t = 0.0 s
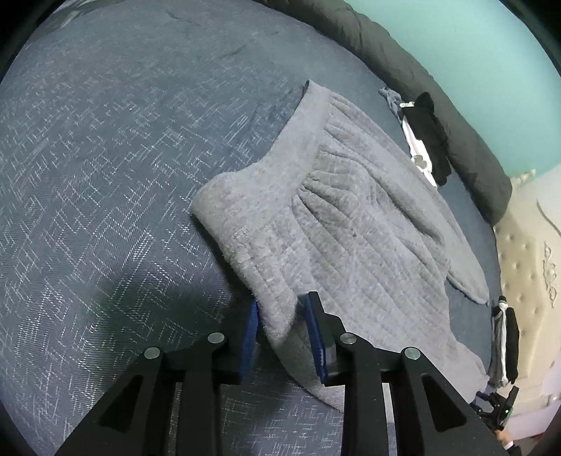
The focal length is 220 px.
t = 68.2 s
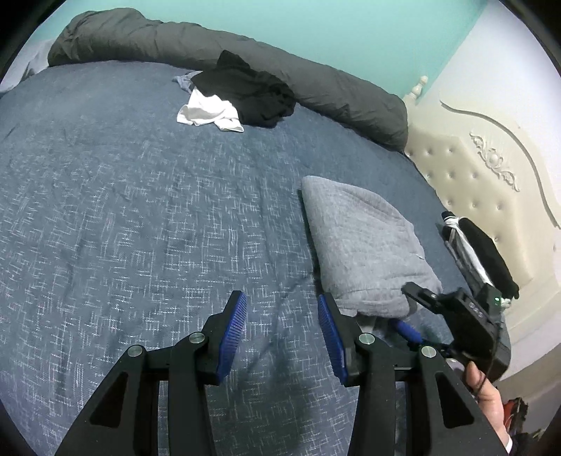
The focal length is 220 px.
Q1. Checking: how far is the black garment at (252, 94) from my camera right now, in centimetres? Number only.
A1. 48.2

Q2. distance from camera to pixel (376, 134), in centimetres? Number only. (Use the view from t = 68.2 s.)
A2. 87.4

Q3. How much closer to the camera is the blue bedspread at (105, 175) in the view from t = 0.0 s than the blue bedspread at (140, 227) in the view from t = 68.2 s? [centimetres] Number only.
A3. 7.9

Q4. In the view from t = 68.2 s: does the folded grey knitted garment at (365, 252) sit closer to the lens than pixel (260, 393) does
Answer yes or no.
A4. No

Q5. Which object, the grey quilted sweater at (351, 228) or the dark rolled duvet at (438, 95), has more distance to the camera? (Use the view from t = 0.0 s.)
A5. dark rolled duvet

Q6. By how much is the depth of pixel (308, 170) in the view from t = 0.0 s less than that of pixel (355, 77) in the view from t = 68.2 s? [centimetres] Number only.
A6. 58.3

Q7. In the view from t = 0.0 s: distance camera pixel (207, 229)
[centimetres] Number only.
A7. 12.9

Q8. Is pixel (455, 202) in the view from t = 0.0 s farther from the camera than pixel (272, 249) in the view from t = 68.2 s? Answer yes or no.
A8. Yes

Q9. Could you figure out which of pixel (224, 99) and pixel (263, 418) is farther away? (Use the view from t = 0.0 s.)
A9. pixel (224, 99)

